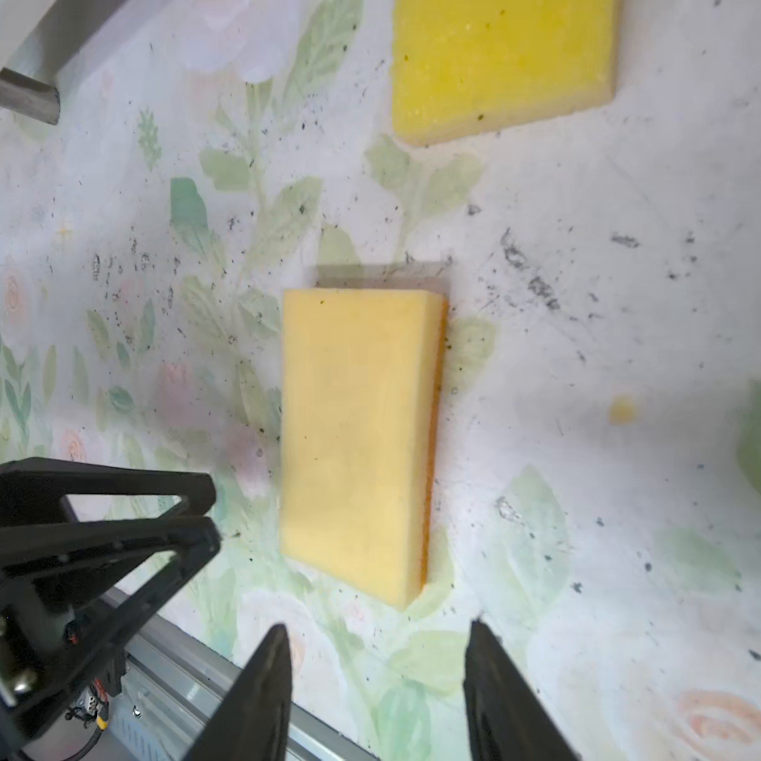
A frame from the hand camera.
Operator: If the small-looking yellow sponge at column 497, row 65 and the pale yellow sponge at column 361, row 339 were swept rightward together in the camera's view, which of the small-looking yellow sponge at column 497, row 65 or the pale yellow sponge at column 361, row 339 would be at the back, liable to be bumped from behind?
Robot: The pale yellow sponge
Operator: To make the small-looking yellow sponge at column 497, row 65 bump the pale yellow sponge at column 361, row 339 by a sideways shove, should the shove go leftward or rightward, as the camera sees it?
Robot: Leftward
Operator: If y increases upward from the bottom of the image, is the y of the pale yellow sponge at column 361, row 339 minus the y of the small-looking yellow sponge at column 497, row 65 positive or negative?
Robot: Negative
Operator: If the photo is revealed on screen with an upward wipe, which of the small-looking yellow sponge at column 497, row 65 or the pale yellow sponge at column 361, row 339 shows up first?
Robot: The pale yellow sponge
